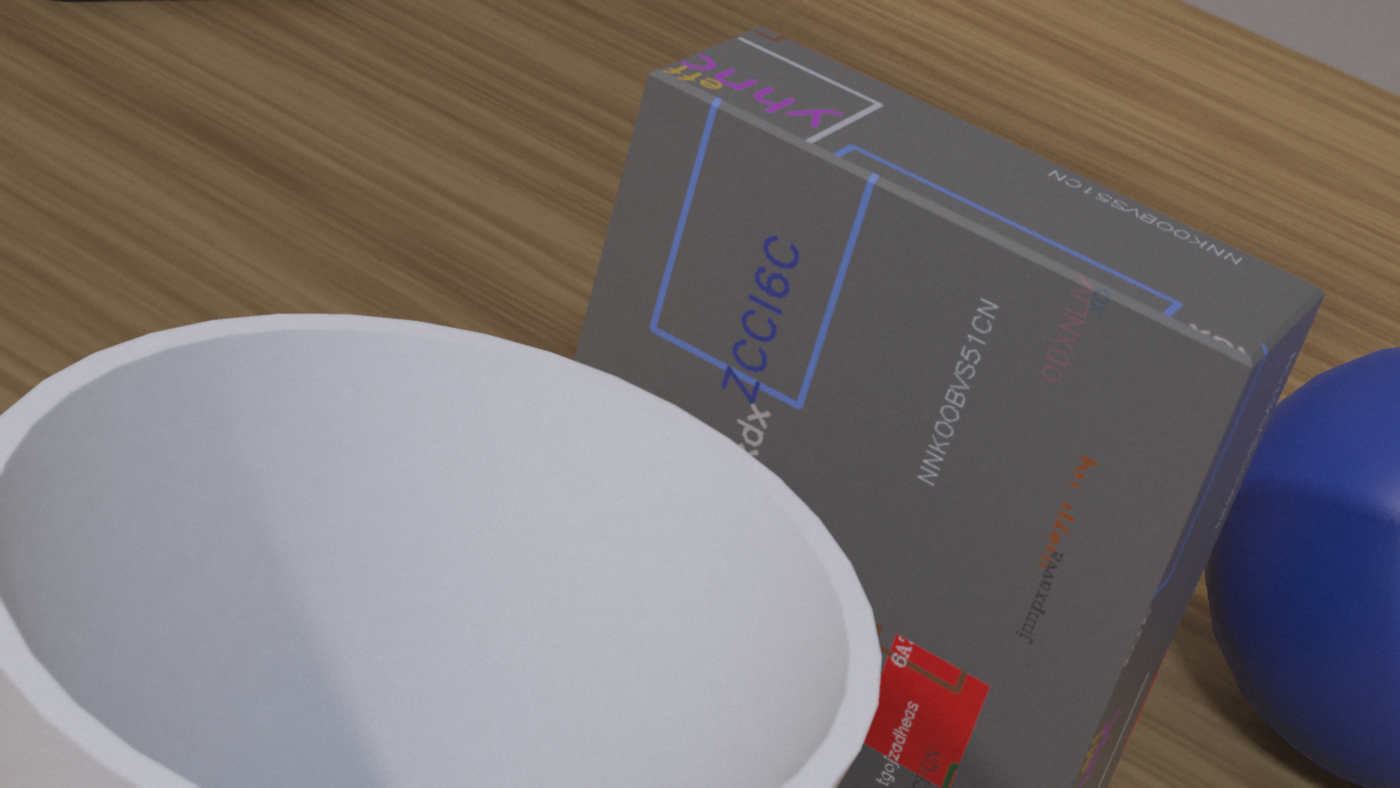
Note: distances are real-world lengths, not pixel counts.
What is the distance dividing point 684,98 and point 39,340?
0.447 ft

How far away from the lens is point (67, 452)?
22.4 centimetres

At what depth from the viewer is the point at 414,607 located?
25.9 centimetres

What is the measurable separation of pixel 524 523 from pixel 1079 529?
65 mm

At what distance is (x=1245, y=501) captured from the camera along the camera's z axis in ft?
1.104

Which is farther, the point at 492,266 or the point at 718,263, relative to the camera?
the point at 492,266

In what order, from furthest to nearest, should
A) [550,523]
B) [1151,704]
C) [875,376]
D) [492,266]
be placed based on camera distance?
1. [492,266]
2. [1151,704]
3. [875,376]
4. [550,523]

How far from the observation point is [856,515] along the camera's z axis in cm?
28.6

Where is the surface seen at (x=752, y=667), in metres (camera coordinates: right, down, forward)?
(0.005, 0.028, 0.237)

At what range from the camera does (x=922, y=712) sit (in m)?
0.291

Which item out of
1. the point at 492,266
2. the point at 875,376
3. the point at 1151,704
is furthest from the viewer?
the point at 492,266

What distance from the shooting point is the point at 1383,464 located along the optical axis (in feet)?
1.053

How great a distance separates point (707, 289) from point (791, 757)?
0.079 m

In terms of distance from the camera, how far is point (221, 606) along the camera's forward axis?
251 millimetres

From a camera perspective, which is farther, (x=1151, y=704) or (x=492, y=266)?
(x=492, y=266)

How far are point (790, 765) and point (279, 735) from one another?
0.223ft

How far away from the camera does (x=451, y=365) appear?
0.249 metres

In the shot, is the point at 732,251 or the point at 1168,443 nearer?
the point at 1168,443

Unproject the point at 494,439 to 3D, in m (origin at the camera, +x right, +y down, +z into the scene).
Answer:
(-0.022, 0.005, 0.252)

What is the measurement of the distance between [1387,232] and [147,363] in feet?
1.246

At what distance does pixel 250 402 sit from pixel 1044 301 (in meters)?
0.088

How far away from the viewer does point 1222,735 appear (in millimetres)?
356

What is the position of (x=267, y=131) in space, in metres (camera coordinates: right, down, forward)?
(-0.082, -0.050, 0.446)
